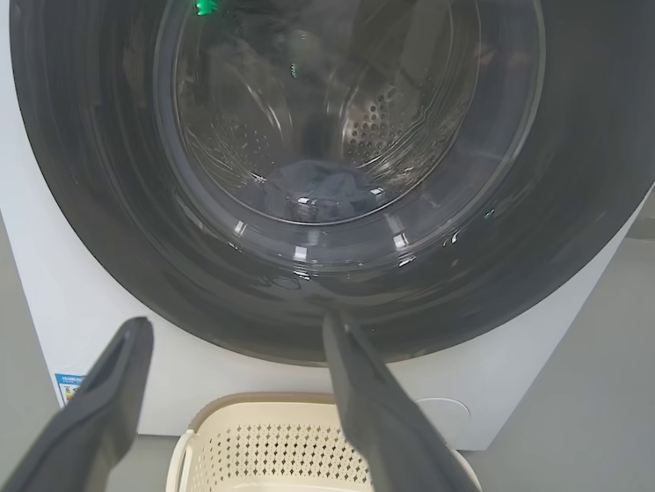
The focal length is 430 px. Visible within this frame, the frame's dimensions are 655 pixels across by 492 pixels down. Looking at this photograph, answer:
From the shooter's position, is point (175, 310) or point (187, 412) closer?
point (175, 310)

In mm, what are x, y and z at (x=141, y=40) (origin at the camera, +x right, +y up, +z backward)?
(-131, 147, -288)

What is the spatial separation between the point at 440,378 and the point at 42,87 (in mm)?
489

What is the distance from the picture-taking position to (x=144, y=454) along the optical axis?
533mm

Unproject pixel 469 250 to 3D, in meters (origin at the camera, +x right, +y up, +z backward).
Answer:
(0.115, -0.004, -0.385)

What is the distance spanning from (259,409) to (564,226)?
0.35 m

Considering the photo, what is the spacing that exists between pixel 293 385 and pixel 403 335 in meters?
0.16

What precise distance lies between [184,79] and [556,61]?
0.26 m

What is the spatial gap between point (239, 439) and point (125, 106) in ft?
1.29

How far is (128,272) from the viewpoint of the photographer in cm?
35.4

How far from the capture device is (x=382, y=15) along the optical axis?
324 millimetres

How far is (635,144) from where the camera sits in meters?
0.34

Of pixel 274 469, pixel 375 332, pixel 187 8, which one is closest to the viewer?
pixel 187 8

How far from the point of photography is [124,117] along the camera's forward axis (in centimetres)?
31.0

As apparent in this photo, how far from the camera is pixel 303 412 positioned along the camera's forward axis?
504 mm

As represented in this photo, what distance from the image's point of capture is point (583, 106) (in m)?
0.33

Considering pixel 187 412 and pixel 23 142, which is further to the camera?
pixel 187 412

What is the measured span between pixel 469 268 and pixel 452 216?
1.84 inches

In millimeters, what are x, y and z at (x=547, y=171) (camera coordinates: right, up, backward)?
(161, 55, -351)

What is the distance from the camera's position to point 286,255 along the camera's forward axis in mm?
402

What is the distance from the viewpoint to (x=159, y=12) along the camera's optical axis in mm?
285

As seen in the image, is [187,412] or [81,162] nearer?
[81,162]

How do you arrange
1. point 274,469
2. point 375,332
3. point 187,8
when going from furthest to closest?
point 274,469 > point 375,332 > point 187,8
